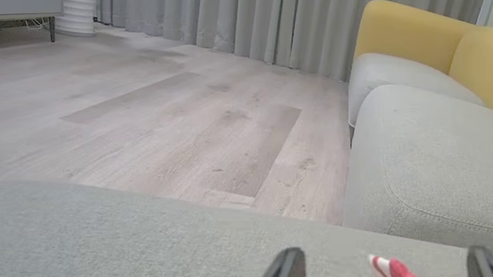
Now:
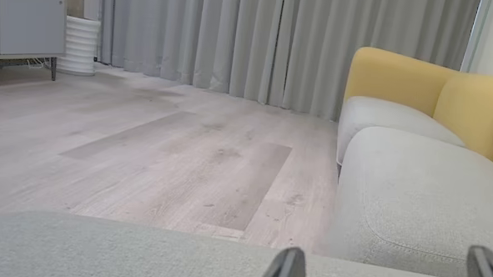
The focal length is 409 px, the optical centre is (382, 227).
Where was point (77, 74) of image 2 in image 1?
[76, 35]
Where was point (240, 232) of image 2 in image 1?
[251, 198]
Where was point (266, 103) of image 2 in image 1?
[273, 62]
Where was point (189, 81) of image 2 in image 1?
[193, 40]
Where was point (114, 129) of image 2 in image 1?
[117, 92]
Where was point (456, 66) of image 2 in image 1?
[473, 18]
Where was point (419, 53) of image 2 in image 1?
[433, 5]
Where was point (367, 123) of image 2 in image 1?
[380, 82]
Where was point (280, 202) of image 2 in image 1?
[291, 166]
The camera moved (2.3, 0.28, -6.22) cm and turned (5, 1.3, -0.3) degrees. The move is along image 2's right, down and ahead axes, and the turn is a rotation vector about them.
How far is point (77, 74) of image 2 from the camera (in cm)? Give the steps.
Same point in image 1: (76, 35)
Lens distortion: too large to triangulate
Depth ≈ 263.5 cm
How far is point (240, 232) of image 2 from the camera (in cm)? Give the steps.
Same point in image 1: (251, 198)
Lens distortion: small
With the camera's turn undone = (251, 198) rotated by (-5, -1.3, 0.3) degrees = (241, 233)
Shift in x = 241 - 240 = 1 px, too small to triangulate
Depth ≈ 122.3 cm
